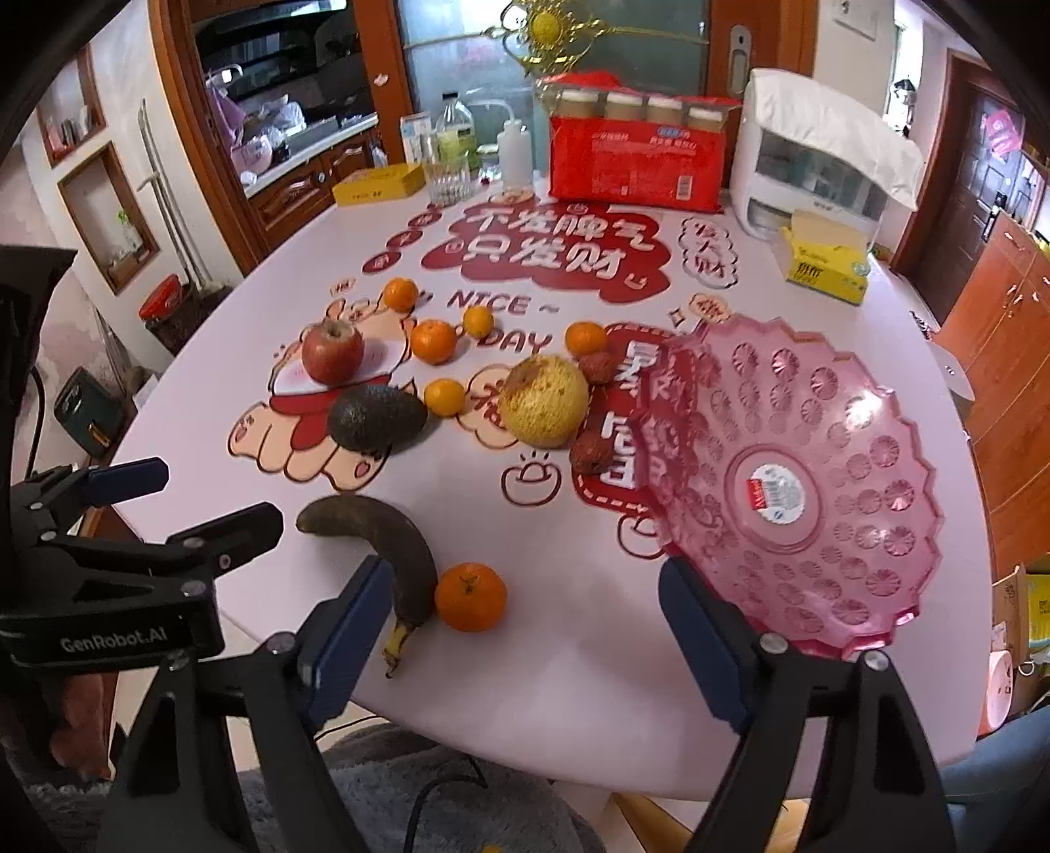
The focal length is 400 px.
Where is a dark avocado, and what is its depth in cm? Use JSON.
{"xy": [376, 417], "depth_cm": 29.0}
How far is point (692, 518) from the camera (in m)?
0.234
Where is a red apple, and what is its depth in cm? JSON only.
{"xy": [332, 352], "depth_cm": 32.9}
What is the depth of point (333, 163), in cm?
128.9
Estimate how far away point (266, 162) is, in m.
0.988
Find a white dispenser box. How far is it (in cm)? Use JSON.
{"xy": [814, 165], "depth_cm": 35.2}
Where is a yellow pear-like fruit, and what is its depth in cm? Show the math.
Pixel: (543, 402)
Endpoints: (522, 442), (566, 359)
Apparent size = sqrt((566 - 522)^2 + (442 - 359)^2) = 94 px
True size: about 6.8 cm
Distance from the camera = focal length * true size / apparent size = 400 * 6.8 / 94 = 28.9 cm
